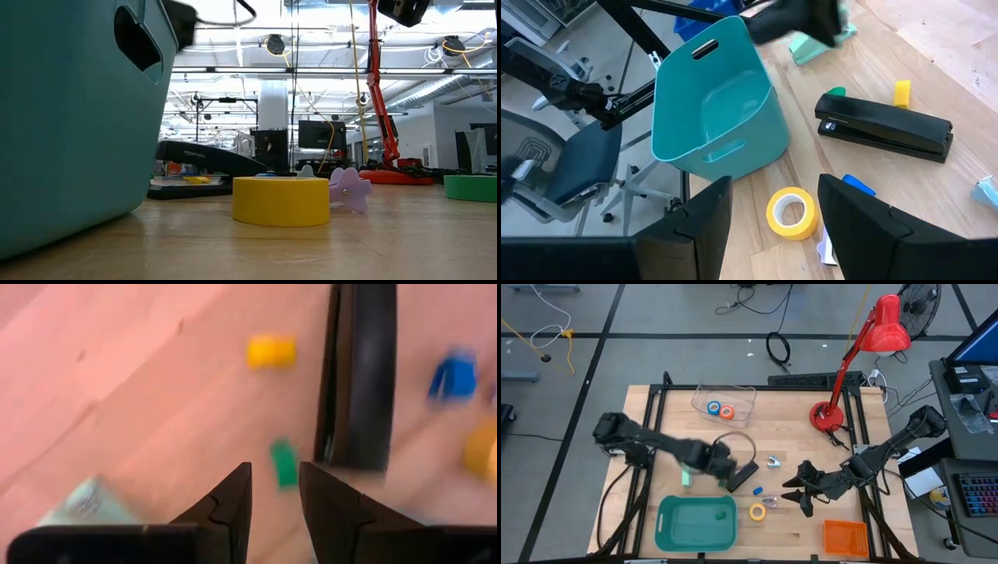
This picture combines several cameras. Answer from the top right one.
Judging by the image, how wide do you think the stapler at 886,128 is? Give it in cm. 5.6cm or so.
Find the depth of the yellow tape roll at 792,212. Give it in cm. I'd estimate 32.9cm.
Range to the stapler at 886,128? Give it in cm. That's 28.5cm.
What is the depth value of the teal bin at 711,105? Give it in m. 0.544m.
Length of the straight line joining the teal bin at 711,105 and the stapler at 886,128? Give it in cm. It's about 35.8cm.
